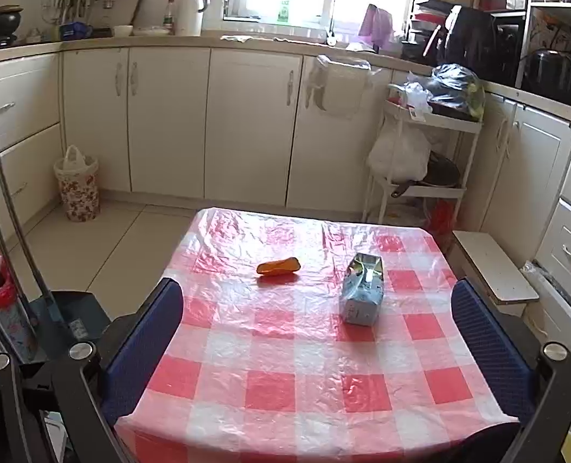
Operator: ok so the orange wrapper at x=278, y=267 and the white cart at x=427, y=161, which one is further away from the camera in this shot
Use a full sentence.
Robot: Comparing the white cart at x=427, y=161 and the orange wrapper at x=278, y=267, the more distant object is the white cart.
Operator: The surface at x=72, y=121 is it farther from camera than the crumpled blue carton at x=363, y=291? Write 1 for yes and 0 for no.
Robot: 1
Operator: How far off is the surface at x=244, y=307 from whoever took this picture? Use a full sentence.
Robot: The distance from the camera to the surface at x=244, y=307 is 0.467 metres.
